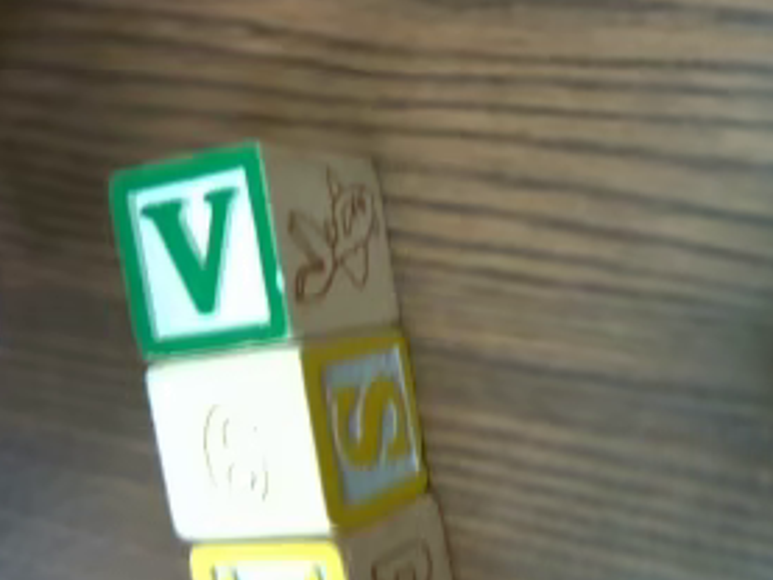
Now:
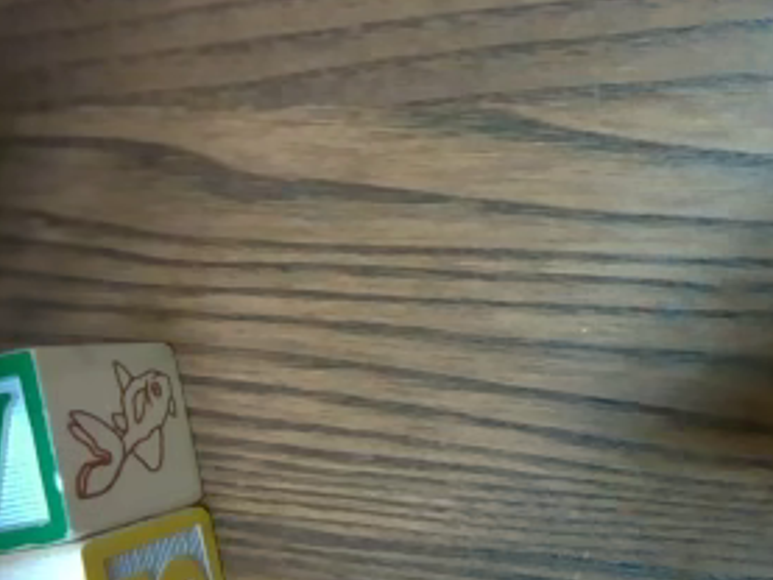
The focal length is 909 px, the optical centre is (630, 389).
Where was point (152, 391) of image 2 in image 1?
[358, 205]
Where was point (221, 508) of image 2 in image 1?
[417, 333]
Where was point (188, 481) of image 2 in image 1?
[388, 302]
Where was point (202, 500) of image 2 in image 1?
[400, 323]
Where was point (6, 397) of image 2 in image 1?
[230, 192]
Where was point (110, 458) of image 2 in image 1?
[323, 265]
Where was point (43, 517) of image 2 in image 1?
[263, 318]
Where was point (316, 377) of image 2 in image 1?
[524, 199]
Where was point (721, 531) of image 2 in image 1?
out of view
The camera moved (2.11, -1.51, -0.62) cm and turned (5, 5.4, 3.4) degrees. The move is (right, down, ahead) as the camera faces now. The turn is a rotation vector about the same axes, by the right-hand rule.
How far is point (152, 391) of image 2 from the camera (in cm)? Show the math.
Same point in image 1: (358, 205)
Lens distortion: small
Corrected for the turn = (358, 205) rotated by (-5, -5.4, -3.4) degrees = (258, 301)
Shift in x = 258 − 152 = 106 px
Pixels from centre = 258 − 630 = -372 px
Depth = (focal length × move right − pixels from centre × move ahead) ÷ shift = (909 × 2.11 − (-372) × (-0.62)) ÷ 106 = (1917.99 − 230.64) ÷ 106 = 1687.35 ÷ 106 = 15.9 cm
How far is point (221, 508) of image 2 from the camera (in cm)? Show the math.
Same point in image 1: (417, 333)
Lens distortion: small
Corrected for the turn = (417, 333) rotated by (-5, -5.4, -3.4) degrees = (324, 428)
Shift in x = 324 − 221 = 103 px
Pixels from centre = 324 − 630 = -306 px
Depth = (focal length × move right − pixels from centre × move ahead) ÷ shift = (909 × 2.11 − (-306) × (-0.62)) ÷ 103 = (1917.99 − 189.72) ÷ 103 = 1728.27 ÷ 103 = 16.8 cm
